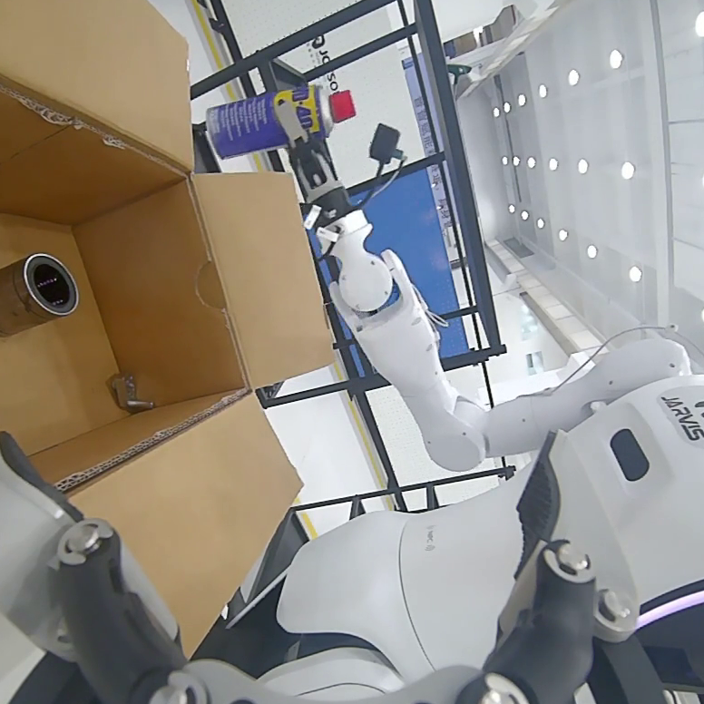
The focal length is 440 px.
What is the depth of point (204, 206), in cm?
44.1
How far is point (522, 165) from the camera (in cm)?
593.9
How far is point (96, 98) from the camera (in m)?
0.295
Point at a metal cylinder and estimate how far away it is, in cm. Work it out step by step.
Position in the image: (34, 290)
Edges: (10, 265), (31, 327)
Size in pixels = sqrt((31 - 10)**2 + (327 - 265)**2) = 65 px
Actual size ~ 4.8 cm
Distance = focal length * actual size / size in pixels = 440 * 4.8 / 65 = 32.5 cm
